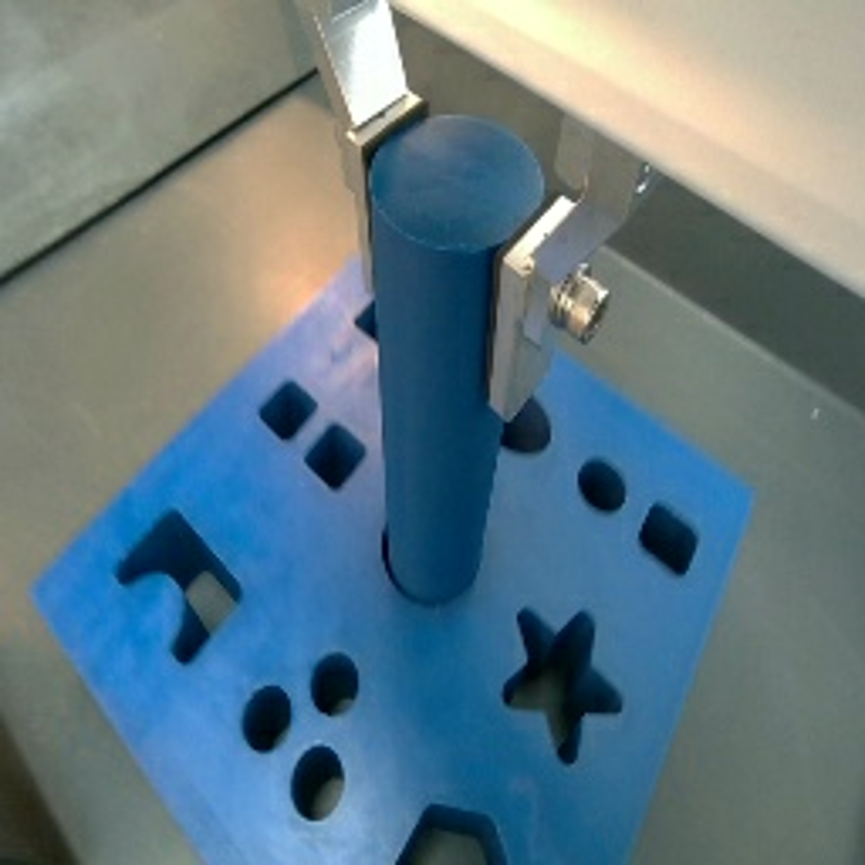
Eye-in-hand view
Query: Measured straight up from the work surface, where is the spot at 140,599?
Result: 4.8 cm.
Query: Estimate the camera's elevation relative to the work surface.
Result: 25.6 cm.
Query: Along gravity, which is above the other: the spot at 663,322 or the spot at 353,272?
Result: The spot at 353,272.
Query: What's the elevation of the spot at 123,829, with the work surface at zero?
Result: 0.0 cm.
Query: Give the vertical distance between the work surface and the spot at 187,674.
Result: 4.9 cm.
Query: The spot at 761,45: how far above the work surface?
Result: 22.6 cm.
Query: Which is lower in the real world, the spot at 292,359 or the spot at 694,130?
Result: The spot at 292,359.
